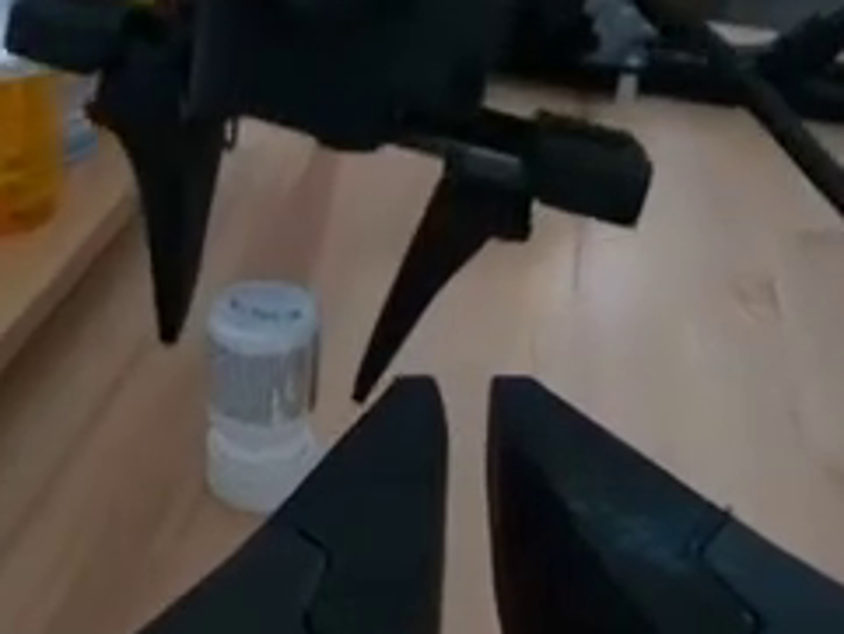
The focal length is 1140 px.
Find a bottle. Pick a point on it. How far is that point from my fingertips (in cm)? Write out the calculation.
Where the fingertips would meet: at (484, 440), depth ≈ 11.0 cm
Bottle: at (260, 387), depth ≈ 33.7 cm
Forward = object depth - fingertip depth = 33.7 - 11.0 = 22.7 cm
Right of the fingertips ≈ -4.5 cm
Down from the fingertips ≈ 2.4 cm
Distance = √(forward² + right² + down²) = √(22.7² + (-4.5)² + 2.4²) = 23.3 cm
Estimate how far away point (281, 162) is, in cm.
59.3
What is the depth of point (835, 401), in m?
0.447
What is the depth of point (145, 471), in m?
0.372
